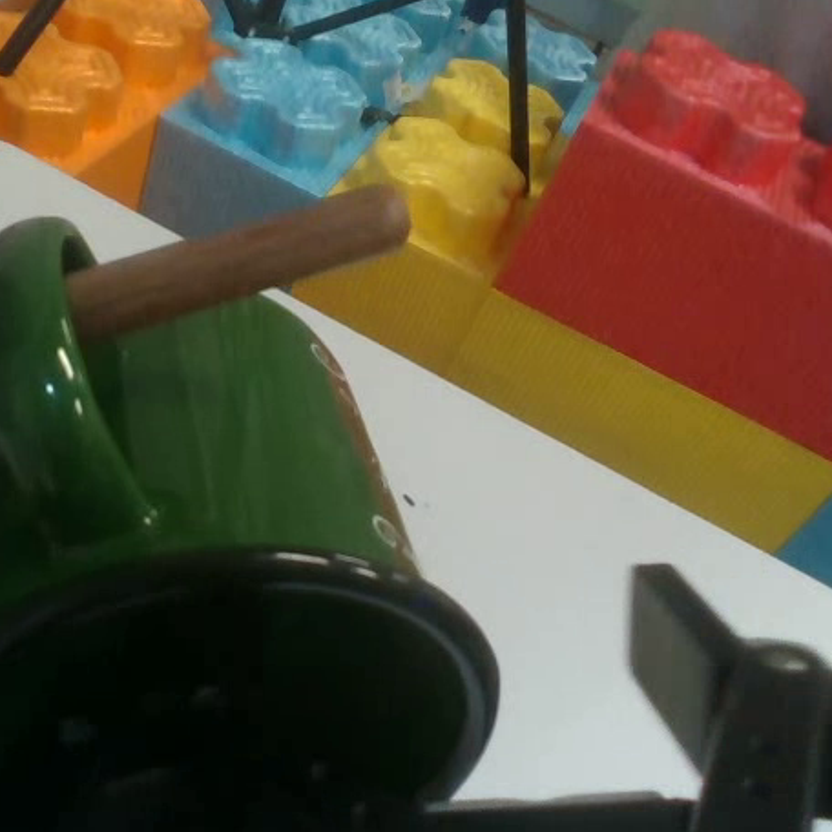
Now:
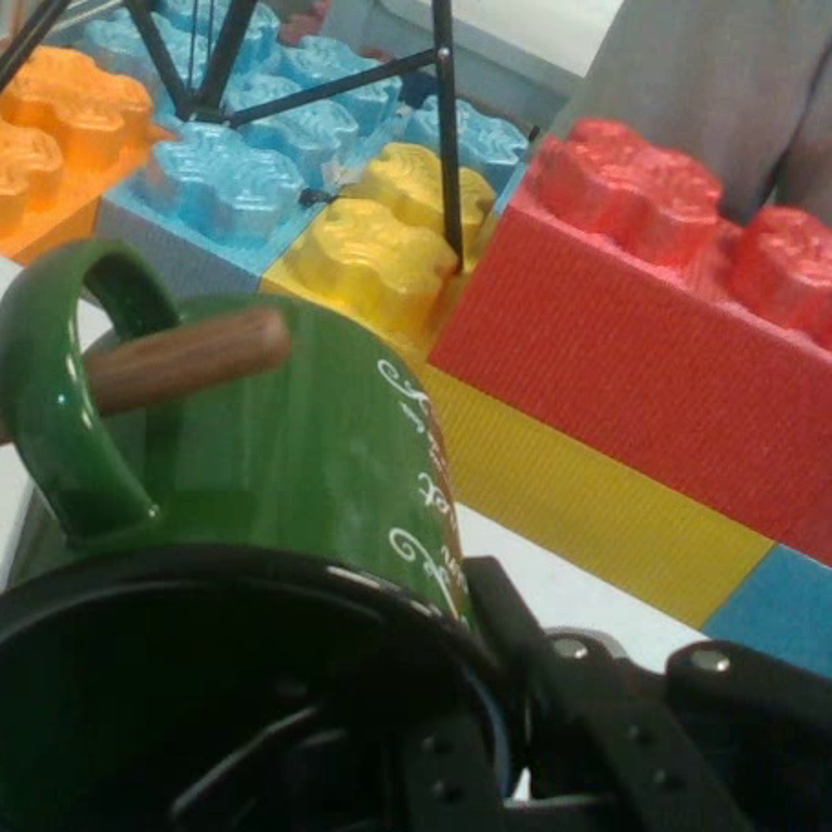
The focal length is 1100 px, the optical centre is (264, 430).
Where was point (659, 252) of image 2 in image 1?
[740, 171]
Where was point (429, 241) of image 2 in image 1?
[495, 161]
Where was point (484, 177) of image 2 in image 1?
[551, 95]
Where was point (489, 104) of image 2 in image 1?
[557, 19]
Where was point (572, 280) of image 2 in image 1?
[647, 199]
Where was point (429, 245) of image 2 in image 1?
[495, 165]
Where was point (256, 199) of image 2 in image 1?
[317, 118]
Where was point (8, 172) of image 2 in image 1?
[66, 90]
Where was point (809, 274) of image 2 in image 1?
out of view
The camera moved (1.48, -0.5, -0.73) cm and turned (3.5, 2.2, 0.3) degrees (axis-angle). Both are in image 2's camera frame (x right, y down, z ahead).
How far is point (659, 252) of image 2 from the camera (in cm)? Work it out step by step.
In image 1: (740, 171)
Lens distortion: small
With the camera's turn undone = (740, 171) rotated by (-3.5, -2.2, -0.3) degrees = (684, 242)
Disparity in x = 684 - 659 = 25 px
Pixels from centre = 684 - 264 = 420 px
Depth = (focal length * move right - pixels from centre * move ahead) / disparity = (1100 * 1.48 - 420 * (-0.73)) / 25 = (1628 - (-306.6)) / 25 = 1934.6 / 25 = 77.4 cm
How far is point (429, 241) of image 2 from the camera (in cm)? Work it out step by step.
In image 1: (495, 161)
Lens distortion: small
With the camera's turn undone = (495, 161) rotated by (-3.5, -2.2, -0.3) degrees = (447, 232)
Disparity in x = 447 - 429 = 18 px
Pixels from centre = 447 - 264 = 183 px
Depth = (focal length * move right - pixels from centre * move ahead) / disparity = (1100 * 1.48 - 183 * (-0.73)) / 18 = (1628 - (-133.59)) / 18 = 1761.59 / 18 = 97.9 cm
